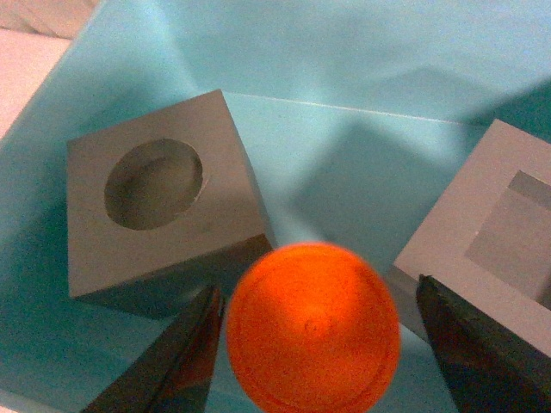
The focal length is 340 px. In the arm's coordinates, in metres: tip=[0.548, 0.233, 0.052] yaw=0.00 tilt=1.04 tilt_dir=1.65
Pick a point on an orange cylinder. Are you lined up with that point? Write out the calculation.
Orange cylinder: at (312, 328)
Spot straight below the gripper: (302, 287)
Offset right in the picture ≈ 0.003 m
Offset up in the picture ≈ -0.011 m
Picture right, in the arm's axes = (cos(yaw), sin(yaw)) = (cos(0.00), sin(0.00)) = (1.000, 0.000)
Picture up, in the arm's axes = (-sin(yaw), cos(yaw)) = (0.000, 1.000)
Move = offset right · picture right + offset up · picture up = 0.003 · (1.000, 0.000) + (-0.011) · (0.000, 1.000) = (0.003, -0.011) m
Target = tip + move = (0.548, 0.233) + (0.003, -0.011) = (0.551, 0.222) m
Length of the move = √(0.003² + (-0.011)²) = 0.011 m
Lined up (within 0.02 m)? 0.011 < 0.02, so yes
